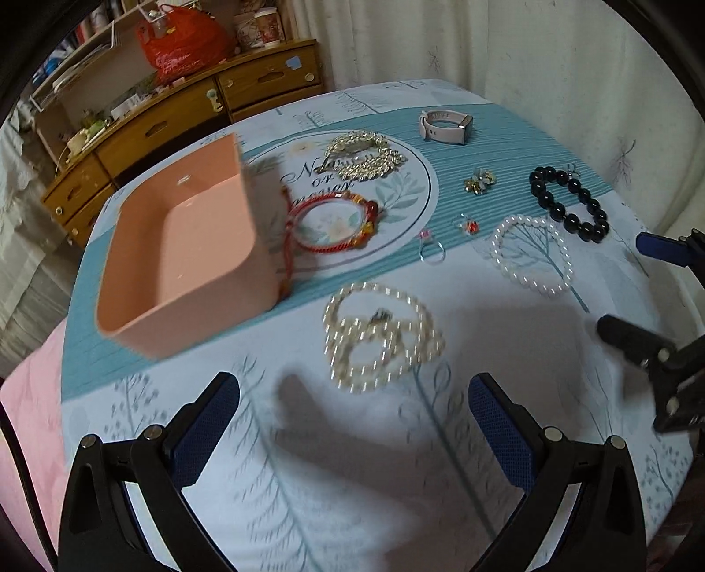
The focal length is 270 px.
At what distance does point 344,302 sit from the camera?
15.6cm

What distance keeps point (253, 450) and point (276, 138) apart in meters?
0.316

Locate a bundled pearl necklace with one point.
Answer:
[381,337]

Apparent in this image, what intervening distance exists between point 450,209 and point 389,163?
7.1cm

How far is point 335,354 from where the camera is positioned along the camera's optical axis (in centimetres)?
14.1

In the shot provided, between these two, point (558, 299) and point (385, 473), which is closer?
point (385, 473)

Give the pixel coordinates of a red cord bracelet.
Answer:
(331,225)

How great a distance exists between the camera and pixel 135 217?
0.191 m

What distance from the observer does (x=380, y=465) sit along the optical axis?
0.111 meters

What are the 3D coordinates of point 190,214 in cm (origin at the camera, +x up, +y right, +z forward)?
(8.0, -15.4, 21.9)

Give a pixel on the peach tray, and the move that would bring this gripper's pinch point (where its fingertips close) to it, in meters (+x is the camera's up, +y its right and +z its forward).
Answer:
(176, 264), offset (0.063, -0.142, 0.058)

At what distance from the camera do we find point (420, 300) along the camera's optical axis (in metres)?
0.152

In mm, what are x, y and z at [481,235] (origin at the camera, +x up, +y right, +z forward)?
(44, 91, 171)

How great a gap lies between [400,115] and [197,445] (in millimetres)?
363

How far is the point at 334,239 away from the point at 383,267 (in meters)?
0.041

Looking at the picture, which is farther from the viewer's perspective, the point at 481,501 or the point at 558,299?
the point at 558,299

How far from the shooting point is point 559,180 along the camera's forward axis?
19.3 cm

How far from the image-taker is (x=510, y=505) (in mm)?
89

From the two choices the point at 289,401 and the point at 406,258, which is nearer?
the point at 289,401

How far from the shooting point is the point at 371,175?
8.28 inches
